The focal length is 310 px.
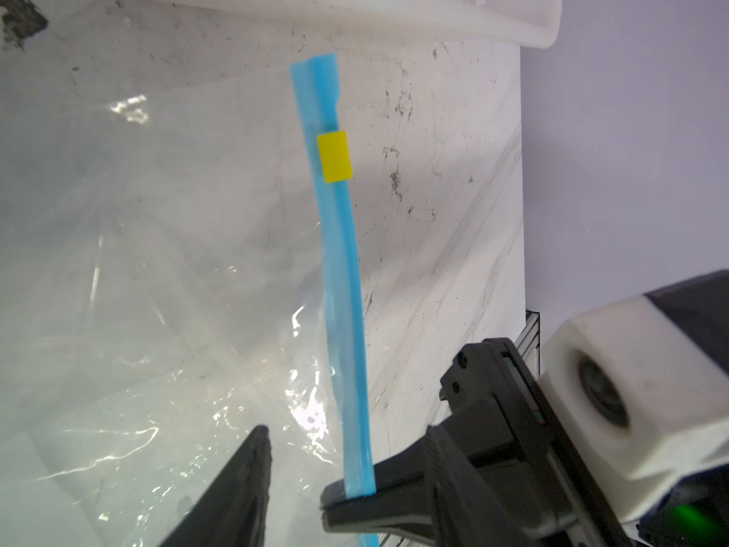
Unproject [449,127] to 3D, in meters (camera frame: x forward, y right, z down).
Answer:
(0.354, 0.096, -0.156)

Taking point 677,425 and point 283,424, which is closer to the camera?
point 677,425

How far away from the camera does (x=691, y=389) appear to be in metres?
0.069

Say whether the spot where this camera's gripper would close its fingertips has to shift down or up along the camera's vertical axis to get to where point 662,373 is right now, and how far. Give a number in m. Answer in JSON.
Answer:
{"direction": "up", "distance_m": 0.029}

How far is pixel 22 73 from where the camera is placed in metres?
0.117

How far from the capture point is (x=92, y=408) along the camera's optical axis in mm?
144

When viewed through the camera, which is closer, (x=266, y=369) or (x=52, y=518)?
(x=52, y=518)

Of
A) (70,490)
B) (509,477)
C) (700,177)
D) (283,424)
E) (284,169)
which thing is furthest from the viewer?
(700,177)

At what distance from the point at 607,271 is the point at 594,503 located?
0.586m

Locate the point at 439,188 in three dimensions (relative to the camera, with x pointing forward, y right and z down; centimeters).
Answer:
(35.1, 8.4, -9.0)

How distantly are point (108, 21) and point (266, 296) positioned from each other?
0.151 m

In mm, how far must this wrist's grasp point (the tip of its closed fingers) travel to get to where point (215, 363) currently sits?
126

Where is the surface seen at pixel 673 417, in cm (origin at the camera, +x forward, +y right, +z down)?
(6.7, 6.5, 2.8)

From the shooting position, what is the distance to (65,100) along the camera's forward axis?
12.7 centimetres

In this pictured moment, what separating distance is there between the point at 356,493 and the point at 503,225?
466 mm

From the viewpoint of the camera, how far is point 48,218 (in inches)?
5.00

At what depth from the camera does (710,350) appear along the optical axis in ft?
0.234

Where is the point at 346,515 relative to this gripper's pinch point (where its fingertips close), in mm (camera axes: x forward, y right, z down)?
(21, -2, 35)

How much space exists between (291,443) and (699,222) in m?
0.638

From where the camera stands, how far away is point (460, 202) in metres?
0.389

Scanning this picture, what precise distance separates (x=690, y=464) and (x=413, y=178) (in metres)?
0.274

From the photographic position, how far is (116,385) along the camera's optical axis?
0.151 meters

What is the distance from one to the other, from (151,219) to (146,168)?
0.95 inches

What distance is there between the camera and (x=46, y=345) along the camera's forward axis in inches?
5.14

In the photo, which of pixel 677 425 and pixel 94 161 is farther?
pixel 94 161

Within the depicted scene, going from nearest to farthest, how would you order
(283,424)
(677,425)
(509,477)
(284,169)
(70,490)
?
(677,425), (509,477), (70,490), (284,169), (283,424)

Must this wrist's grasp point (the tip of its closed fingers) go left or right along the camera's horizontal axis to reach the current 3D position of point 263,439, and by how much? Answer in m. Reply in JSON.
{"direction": "left", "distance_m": 0.024}
